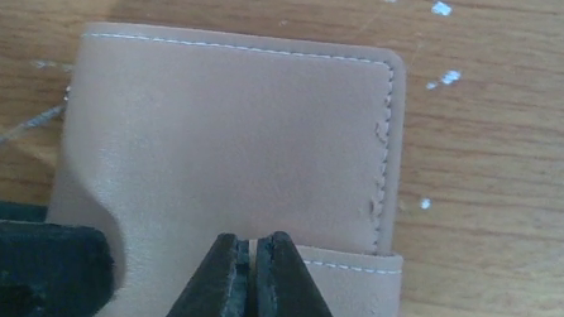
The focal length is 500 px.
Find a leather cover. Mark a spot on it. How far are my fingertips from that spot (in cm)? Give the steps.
Where the fingertips would meet: at (257, 254), depth ≈ 9.6 cm
Leather cover: at (201, 135), depth ≈ 10.7 cm
Forward = object depth - fingertip depth = 10.7 - 9.6 = 1.1 cm
Right of the fingertips ≈ -1.2 cm
Down from the fingertips ≈ -2.2 cm
Straight-line distance = √(forward² + right² + down²) = √(1.1² + (-1.2)² + (-2.2)²) = 2.7 cm
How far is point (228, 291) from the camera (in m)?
0.07
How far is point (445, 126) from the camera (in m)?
0.12
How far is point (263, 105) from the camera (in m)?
0.11
